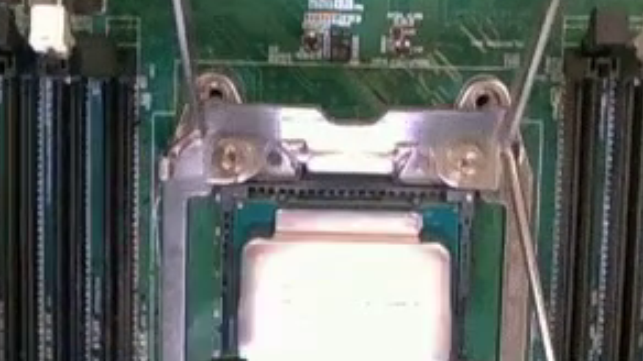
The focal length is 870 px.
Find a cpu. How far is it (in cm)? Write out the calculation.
Position in the image: (344, 318)
Edges: (238, 343), (450, 343)
Span in the image = 450 - 238 = 212 px
True span ≈ 4.3 cm
Depth = focal length * true span / span in the image = 870 * 4.3 / 212 = 17.6 cm
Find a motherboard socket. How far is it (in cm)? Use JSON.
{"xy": [335, 148], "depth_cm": 17.4}
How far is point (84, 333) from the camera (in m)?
0.186
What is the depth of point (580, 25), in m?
0.178
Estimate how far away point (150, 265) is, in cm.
18.5
